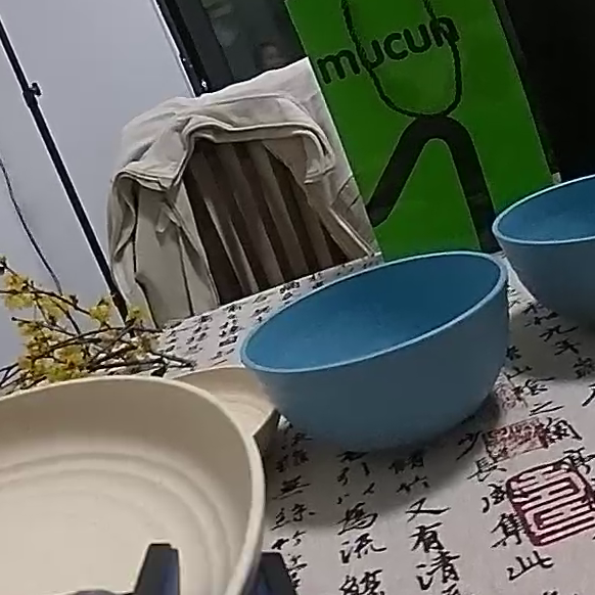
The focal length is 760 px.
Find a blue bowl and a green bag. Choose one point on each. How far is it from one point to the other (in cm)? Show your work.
Blue bowl: at (383, 358), depth ~ 33.6 cm
Green bag: at (406, 44), depth ~ 59.1 cm
Offset across the image ~ 29.5 cm
Depth offset = 59.1 - 33.6 = 25.5 cm
Distance = sqrt(offset across the image**2 + depth offset**2) = sqrt(29.5**2 + 25.5**2) = 39.0 cm
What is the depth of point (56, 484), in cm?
21.7
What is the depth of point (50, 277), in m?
2.033
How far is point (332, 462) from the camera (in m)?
0.420
